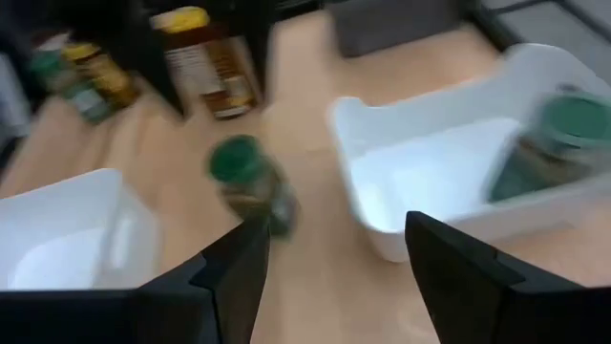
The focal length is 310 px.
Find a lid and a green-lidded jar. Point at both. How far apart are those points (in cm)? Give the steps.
Lid: pixel (236, 161), depth ≈ 22.7 cm
Green-lidded jar: pixel (255, 187), depth ≈ 23.4 cm
Offset across the image ≈ 2.4 cm
Depth offset = 23.4 - 22.7 = 0.7 cm
Total distance = sqrt(offset across the image^2 + depth offset^2) = sqrt(2.4^2 + 0.7^2) = 2.5 cm
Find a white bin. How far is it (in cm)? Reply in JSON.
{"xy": [423, 146], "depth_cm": 32.3}
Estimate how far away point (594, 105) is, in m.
0.185
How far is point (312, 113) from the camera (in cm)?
39.9
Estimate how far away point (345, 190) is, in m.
0.320
